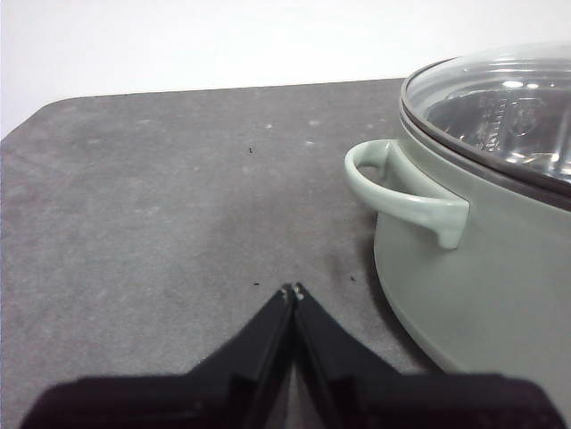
**Check whether the distance from the camera to pixel <158, 276> is below 200 mm.
A. Yes
B. No**
B.

**What's the depth to pixel <312, 180>?
A. 433 mm
B. 136 mm
C. 243 mm**
A.

**How far off is pixel <213, 130> from whoever took this picture?
A. 117 mm
B. 255 mm
C. 558 mm**
C.

**So how far away from us is pixel <18, 382> in this picture?
A. 239 mm
B. 417 mm**
A.

**If you measured straight from pixel <437, 244> to pixel <69, 214> with a ruler, what would you get?
A. 188 mm
B. 102 mm
C. 55 mm
D. 346 mm**
D.

**Verify: pixel <69, 214> has smaller depth from the camera than pixel <437, 244>.
A. Yes
B. No**
B.

